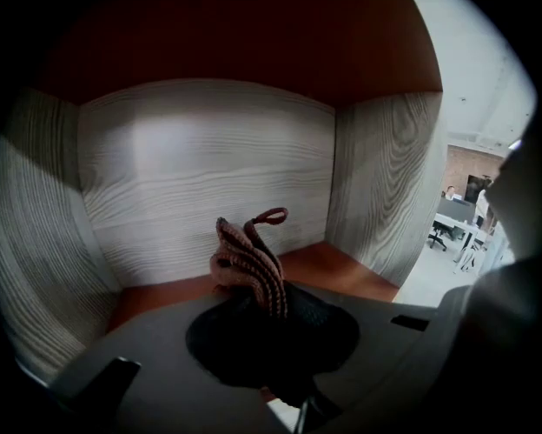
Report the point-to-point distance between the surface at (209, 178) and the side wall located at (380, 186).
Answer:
~17.7 centimeters
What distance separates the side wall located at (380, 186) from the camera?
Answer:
I'd say 11.9 centimeters.
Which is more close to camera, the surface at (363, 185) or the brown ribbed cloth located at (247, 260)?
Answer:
The brown ribbed cloth located at (247, 260) is nearer.
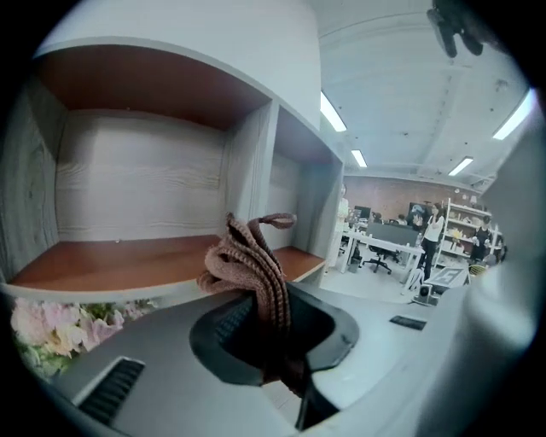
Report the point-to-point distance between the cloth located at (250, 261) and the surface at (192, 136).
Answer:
~23.2 centimeters
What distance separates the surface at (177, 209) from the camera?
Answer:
I'd say 19.0 centimeters.
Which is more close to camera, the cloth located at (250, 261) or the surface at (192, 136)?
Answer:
The cloth located at (250, 261) is nearer.
